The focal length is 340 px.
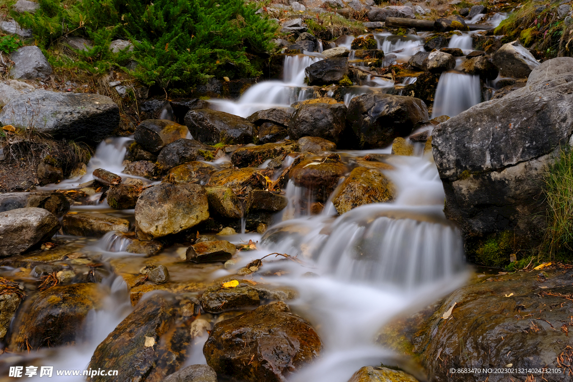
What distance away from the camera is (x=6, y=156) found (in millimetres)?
6285

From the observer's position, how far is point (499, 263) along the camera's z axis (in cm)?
314

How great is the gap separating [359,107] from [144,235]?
4.56 m

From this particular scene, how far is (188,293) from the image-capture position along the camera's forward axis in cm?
337

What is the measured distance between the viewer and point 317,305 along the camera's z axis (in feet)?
10.9

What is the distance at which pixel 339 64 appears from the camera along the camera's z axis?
30.5 feet

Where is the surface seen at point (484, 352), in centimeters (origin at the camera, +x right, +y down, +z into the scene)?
(116, 94, 197)

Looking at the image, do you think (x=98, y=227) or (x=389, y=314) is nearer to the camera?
(x=389, y=314)

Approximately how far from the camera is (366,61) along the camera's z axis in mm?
10719

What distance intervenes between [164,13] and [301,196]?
682cm

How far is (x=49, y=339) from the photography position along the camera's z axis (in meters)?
3.09

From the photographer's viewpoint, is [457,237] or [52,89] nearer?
[457,237]

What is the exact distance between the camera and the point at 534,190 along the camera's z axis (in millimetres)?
2875

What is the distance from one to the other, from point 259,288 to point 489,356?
2012mm

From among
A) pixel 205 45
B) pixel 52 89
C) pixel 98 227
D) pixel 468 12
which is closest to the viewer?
pixel 98 227

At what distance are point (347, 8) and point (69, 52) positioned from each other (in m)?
12.9

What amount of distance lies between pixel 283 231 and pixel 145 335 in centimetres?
225

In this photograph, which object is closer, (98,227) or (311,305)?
(311,305)

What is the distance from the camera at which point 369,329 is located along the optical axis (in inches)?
116

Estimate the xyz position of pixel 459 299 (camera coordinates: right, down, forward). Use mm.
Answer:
(1295, 814, 2543)

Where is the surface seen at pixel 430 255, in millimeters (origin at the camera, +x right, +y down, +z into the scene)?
(1480, 667, 3482)

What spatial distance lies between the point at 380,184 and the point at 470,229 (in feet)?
5.18

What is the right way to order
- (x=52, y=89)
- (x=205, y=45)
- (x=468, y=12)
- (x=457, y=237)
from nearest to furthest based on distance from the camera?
(x=457, y=237)
(x=52, y=89)
(x=205, y=45)
(x=468, y=12)
